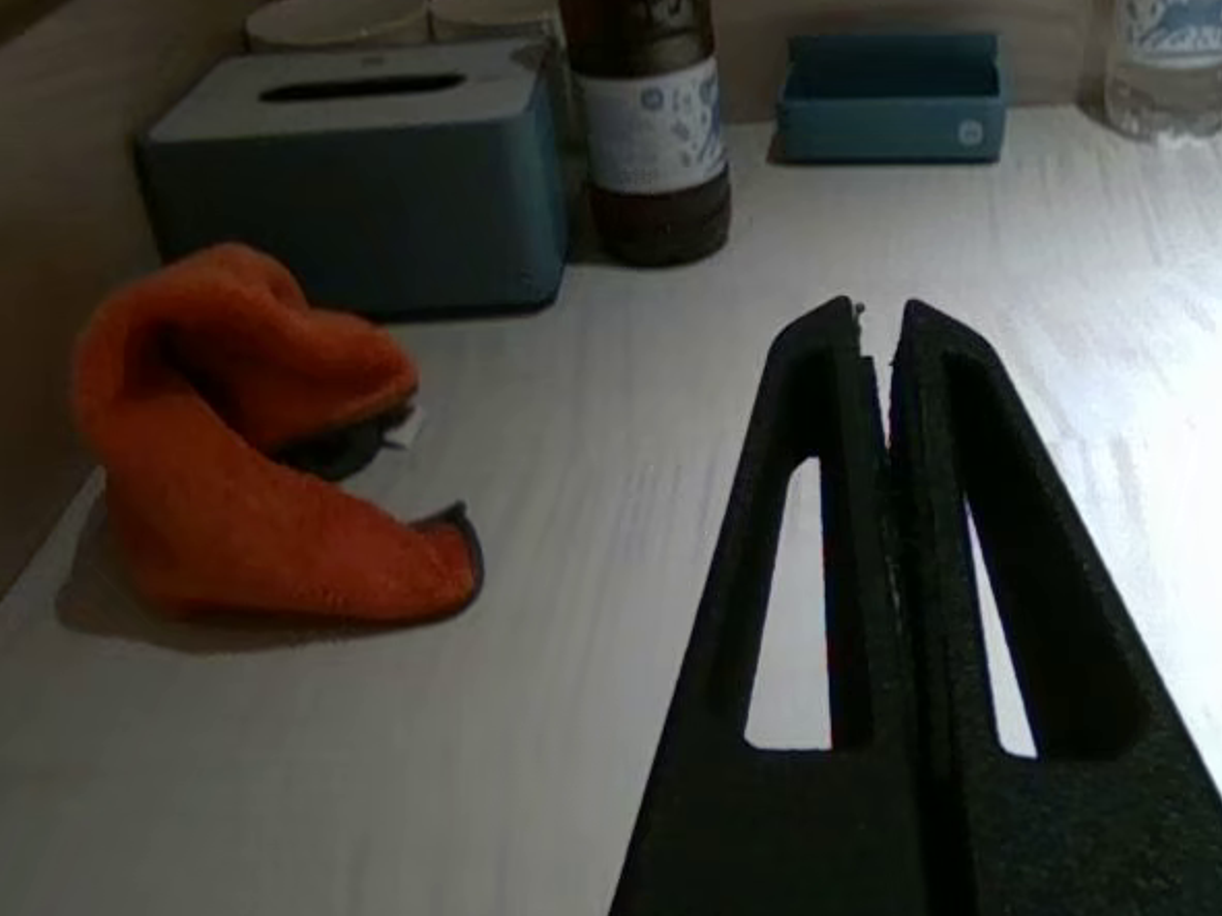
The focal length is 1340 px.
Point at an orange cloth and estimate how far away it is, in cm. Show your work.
Position in the image: (247, 474)
Endpoints: (190, 255), (325, 626)
Size in the image = √((325 − 190)² + (626 − 255)²) = 395 px
Actual size ≈ 12.7 cm
Depth = focal length × actual size / size in the image = 1340 × 12.7 / 395 = 43.1 cm
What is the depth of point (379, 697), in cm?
39.4
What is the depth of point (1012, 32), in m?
0.733
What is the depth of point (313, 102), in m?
0.561
